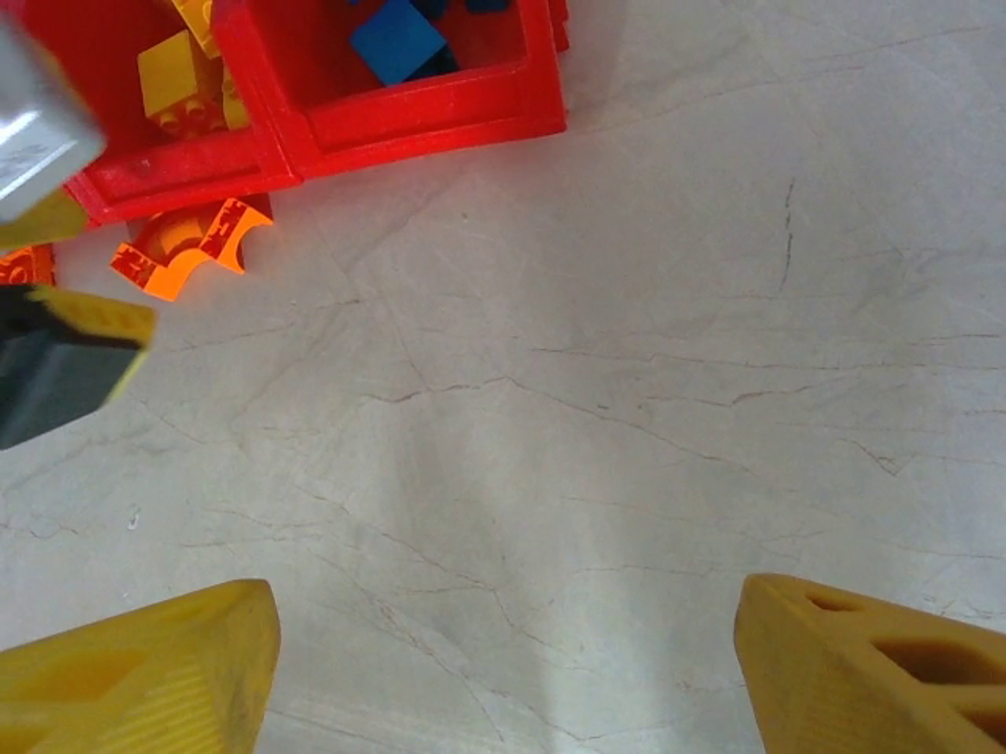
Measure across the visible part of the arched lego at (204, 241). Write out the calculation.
Actual size ≈ 8.4 cm
Opposite edges: (121, 276), (271, 215)
Size in the image = √((271 − 121)² + (276 − 215)²) = 162 px
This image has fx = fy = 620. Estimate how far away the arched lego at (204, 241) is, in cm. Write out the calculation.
Distance = focal length × actual size ÷ size in the image = 620 × 8.4 ÷ 162 = 32.1 cm
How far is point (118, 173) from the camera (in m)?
0.289
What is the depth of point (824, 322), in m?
0.227
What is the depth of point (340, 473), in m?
0.277
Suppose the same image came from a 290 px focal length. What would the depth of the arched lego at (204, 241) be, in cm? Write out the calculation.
Distance = focal length × actual size ÷ size in the image = 290 × 8.4 ÷ 162 = 15.0 cm
